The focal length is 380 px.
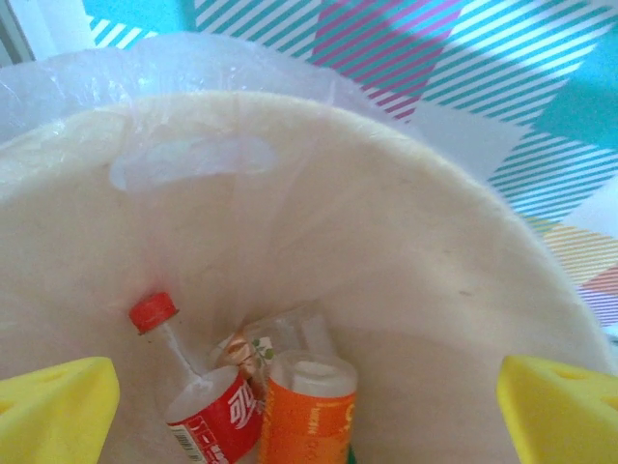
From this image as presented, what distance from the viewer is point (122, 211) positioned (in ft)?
0.682

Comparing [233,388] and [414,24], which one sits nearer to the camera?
[414,24]

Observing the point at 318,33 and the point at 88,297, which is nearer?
the point at 88,297

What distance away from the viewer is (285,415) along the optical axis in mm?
226

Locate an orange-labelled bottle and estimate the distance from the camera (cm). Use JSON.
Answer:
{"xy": [306, 429], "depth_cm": 22.2}

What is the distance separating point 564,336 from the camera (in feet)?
0.485

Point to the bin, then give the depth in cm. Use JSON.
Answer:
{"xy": [435, 243], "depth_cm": 19.3}

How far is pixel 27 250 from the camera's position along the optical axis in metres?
0.172

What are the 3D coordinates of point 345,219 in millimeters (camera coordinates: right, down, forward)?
(25, -8, 226)

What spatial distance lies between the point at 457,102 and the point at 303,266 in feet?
0.553

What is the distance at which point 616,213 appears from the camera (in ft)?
1.107

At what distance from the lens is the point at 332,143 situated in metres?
0.191

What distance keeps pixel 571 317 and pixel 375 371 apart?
0.533 feet

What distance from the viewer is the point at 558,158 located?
0.305 m

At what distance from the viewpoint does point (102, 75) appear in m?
0.163

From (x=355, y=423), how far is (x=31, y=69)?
328mm

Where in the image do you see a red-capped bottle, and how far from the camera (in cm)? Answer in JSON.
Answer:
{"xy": [205, 415], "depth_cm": 25.6}

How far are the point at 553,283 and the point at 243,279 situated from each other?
0.211 meters

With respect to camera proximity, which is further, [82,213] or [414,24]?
[414,24]

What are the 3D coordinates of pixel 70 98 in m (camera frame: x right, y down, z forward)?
(-0.097, -0.056, 0.155)
